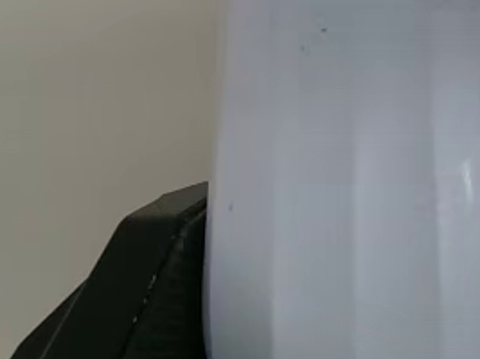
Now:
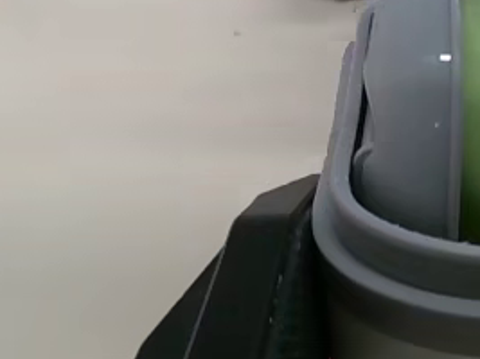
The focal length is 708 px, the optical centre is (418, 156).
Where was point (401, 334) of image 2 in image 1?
on the gripper
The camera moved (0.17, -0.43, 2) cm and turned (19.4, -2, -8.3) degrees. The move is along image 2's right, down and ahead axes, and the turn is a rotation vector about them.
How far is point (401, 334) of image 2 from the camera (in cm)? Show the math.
In image 1: it moves with the camera, so can't triangulate
Depth by eye: about 7.2 cm
